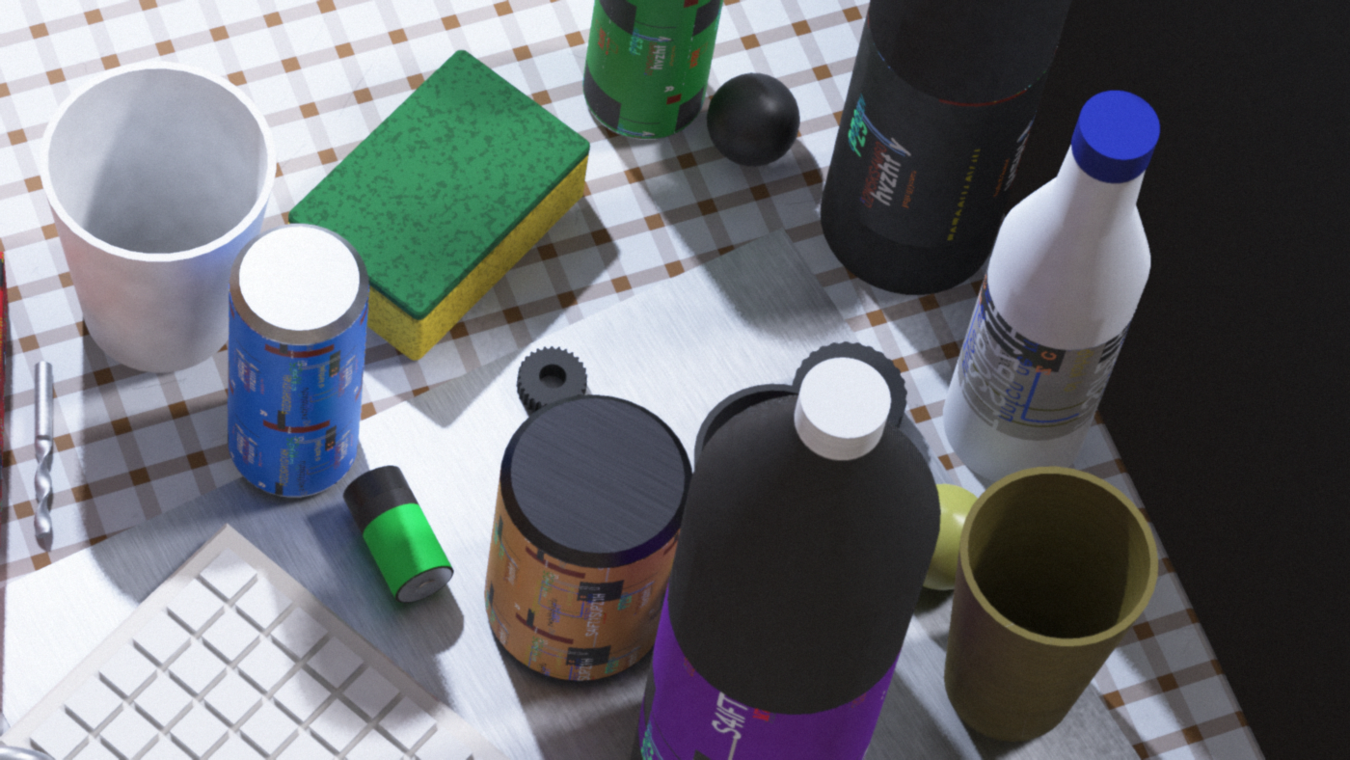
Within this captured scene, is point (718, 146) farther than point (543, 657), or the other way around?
point (718, 146)

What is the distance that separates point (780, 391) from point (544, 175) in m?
0.168

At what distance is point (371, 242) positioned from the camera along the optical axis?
67.19 inches

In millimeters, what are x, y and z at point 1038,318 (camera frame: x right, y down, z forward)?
(140, -24, 1613)

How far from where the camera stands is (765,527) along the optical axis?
141.5 cm

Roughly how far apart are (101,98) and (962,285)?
0.374 metres

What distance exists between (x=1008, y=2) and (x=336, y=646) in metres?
0.363

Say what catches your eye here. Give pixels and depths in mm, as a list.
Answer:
- ball (753, 120): 1758 mm

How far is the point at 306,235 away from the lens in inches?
62.84

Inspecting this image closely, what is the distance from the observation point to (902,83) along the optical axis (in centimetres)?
164.1

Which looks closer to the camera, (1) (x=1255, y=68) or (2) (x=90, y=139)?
(2) (x=90, y=139)

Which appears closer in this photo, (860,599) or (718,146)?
(860,599)

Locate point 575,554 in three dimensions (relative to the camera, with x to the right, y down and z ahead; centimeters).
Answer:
(-3.7, 6.5, 157.0)

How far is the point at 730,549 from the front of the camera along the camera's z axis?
4.682 feet

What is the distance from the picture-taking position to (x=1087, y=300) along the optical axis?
1601 millimetres

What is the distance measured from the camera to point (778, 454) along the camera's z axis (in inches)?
55.31

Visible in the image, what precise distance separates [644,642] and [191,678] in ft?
0.585

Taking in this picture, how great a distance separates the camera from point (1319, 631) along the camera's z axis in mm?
2244
